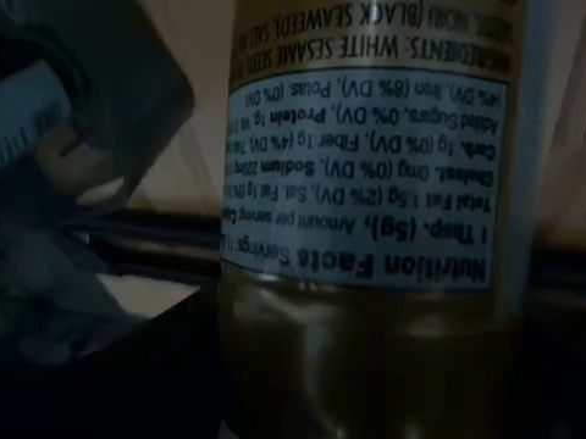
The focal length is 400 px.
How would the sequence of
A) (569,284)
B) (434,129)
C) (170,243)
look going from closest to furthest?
(434,129) < (569,284) < (170,243)

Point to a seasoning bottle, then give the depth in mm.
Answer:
(369, 183), 61 mm

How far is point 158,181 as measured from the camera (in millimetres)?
312

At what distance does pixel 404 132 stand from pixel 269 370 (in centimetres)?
4.5

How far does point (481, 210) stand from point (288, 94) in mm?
37

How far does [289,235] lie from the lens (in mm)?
64

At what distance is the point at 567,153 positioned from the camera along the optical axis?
0.19 metres

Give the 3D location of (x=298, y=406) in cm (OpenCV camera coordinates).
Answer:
(0.1, 3.1, 6.4)

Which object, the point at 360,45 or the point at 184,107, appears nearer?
the point at 360,45

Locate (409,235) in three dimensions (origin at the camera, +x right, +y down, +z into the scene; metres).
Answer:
(0.018, 0.003, 0.060)

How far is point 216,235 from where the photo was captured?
31.6 centimetres

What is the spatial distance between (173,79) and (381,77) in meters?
0.20

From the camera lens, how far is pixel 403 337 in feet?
0.20

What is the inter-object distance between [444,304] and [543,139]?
0.17m

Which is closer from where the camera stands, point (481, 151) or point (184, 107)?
point (481, 151)

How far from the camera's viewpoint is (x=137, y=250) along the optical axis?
35.6cm

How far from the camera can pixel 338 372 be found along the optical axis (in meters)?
0.06

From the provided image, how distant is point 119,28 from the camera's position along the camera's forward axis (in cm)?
22.2
